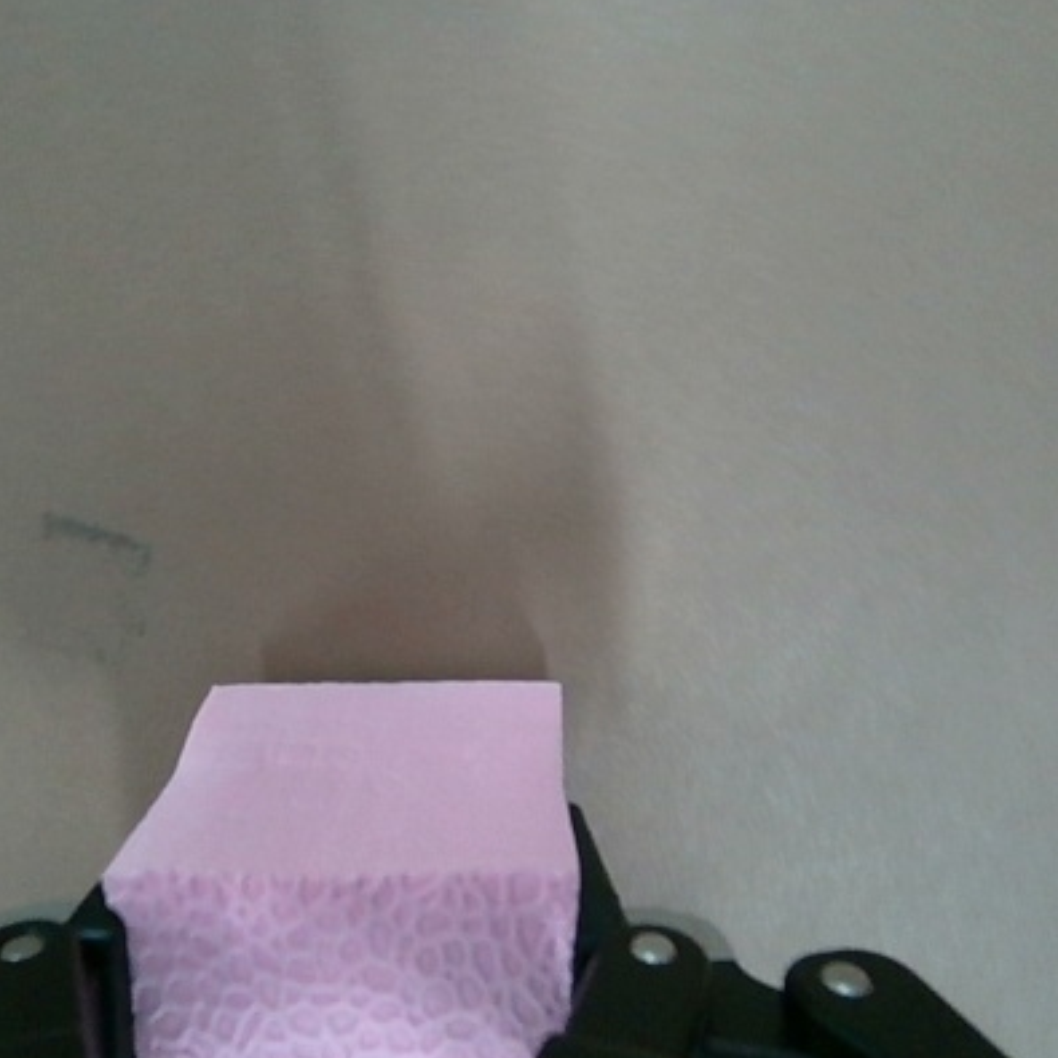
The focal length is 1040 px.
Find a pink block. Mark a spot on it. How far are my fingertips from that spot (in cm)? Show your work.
Where the fingertips would meet: at (369, 891), depth ≈ 16.4 cm
Pink block: at (346, 890), depth ≈ 11.8 cm
Forward = object depth − fingertip depth = 11.8 − 16.4 = -4.6 cm
Right of the fingertips ≈ 0.0 cm
Down from the fingertips ≈ -1.7 cm
Distance = √(forward² + right² + down²) = √((-4.6)² + 0.0² + (-1.7)²) = 4.9 cm
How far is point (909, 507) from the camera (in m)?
0.170
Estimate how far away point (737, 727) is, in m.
0.178
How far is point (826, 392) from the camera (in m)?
0.168
